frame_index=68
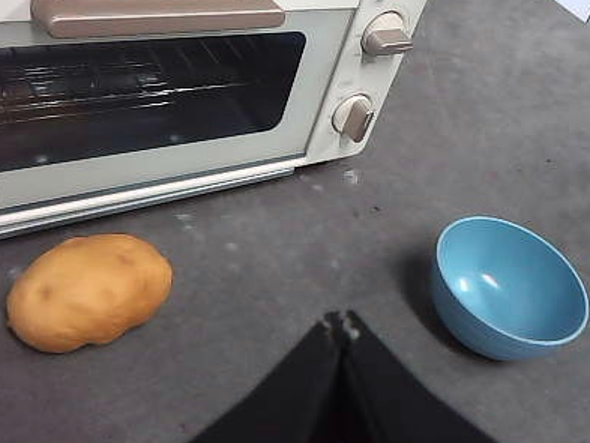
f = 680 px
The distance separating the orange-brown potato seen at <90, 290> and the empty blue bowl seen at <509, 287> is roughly 0.322 m.
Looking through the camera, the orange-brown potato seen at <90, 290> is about 0.400 m away.
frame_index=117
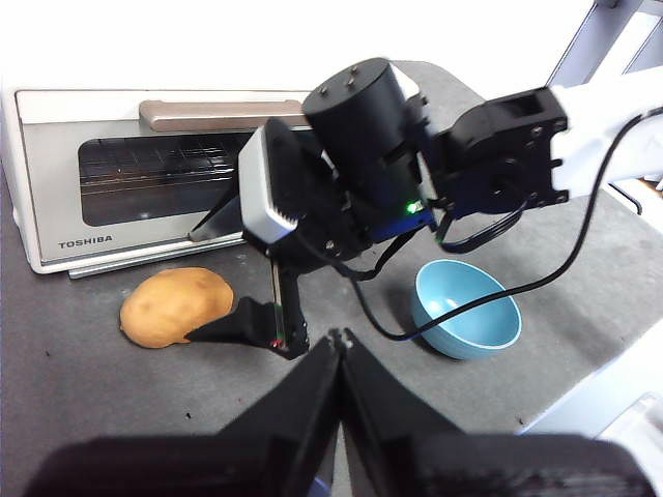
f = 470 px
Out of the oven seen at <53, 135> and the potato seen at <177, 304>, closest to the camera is the oven.
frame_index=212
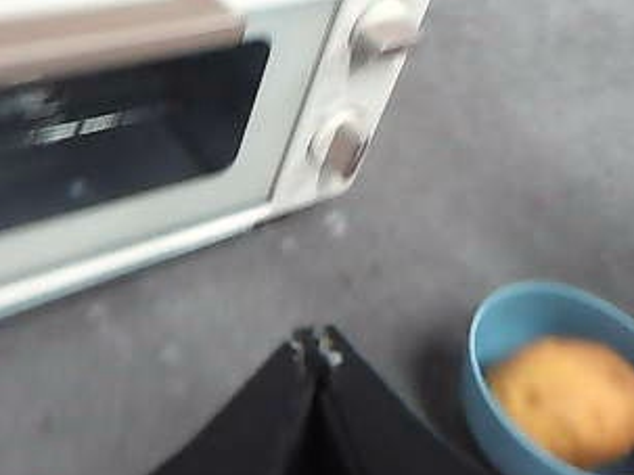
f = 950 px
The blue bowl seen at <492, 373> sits 0.504 m from the camera.
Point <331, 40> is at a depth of 0.465 m.
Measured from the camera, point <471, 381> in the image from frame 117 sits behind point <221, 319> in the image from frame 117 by 0.161 m.
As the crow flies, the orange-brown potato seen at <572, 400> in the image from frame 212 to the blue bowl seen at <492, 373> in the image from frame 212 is 0.043 m.
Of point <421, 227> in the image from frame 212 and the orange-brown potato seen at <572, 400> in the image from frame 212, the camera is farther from point <421, 227> in the image from frame 212.
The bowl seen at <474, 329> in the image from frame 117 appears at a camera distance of 0.526 m.
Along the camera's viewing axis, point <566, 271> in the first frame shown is 0.515 m out.
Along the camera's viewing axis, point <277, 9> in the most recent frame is 0.426 m out.
